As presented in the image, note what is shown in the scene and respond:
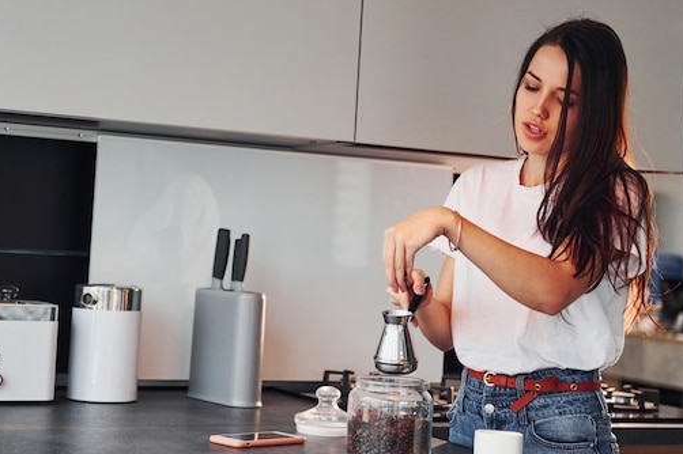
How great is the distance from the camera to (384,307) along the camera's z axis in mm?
2699

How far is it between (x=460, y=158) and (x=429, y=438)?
112 cm

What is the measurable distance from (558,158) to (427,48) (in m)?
0.64

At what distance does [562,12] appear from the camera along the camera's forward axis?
2.61 meters

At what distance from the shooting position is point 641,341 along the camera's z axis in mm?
7701

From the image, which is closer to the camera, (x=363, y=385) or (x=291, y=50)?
(x=363, y=385)

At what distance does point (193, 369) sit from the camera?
2423mm

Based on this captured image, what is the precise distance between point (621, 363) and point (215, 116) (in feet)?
20.8

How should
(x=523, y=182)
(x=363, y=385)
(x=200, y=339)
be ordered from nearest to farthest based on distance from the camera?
(x=363, y=385)
(x=523, y=182)
(x=200, y=339)

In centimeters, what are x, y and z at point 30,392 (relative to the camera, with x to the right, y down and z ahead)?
(-57, 30, 221)

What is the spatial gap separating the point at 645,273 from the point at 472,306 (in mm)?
288

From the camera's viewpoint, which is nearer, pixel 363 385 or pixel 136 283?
pixel 363 385

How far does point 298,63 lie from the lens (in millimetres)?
2348

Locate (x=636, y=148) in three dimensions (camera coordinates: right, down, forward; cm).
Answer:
(67, -18, 274)

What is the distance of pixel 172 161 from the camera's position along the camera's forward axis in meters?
2.50

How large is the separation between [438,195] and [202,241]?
0.58m

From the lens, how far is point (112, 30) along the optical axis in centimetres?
220

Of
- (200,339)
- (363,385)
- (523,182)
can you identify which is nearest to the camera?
(363,385)

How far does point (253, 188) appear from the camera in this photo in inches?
101

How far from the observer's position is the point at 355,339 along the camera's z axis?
8.74 ft

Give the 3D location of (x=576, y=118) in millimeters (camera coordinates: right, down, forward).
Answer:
(378, -174, 1930)

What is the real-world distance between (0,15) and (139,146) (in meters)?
0.44

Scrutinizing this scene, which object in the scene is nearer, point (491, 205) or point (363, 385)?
point (363, 385)
